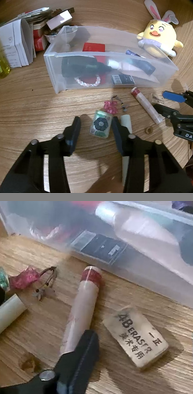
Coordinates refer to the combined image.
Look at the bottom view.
point 92,305 farther than point 169,255 by:
0.033 metres
the eraser at pixel 139,338 distance to camera:
0.120 metres
point 50,321 → point 44,359 length:
0.030 metres
depth to point 163,227:
0.095 metres
the eraser at pixel 139,338 / point 92,305 distance:
0.041 metres
distance from camera to point 120,327:
0.127 metres
lens-to-point 176,310 distance:
0.138 metres
